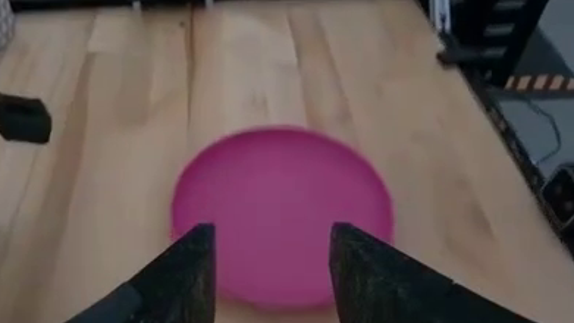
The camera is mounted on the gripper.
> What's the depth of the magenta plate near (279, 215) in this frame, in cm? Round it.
45 centimeters or so.
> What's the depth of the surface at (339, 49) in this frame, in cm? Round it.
66 centimeters or so.
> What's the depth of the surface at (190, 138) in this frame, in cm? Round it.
52 centimeters or so.
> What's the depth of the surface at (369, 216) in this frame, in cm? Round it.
45 centimeters or so.
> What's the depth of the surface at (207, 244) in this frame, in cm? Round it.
9 centimeters or so.
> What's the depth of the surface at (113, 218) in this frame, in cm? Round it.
44 centimeters or so.
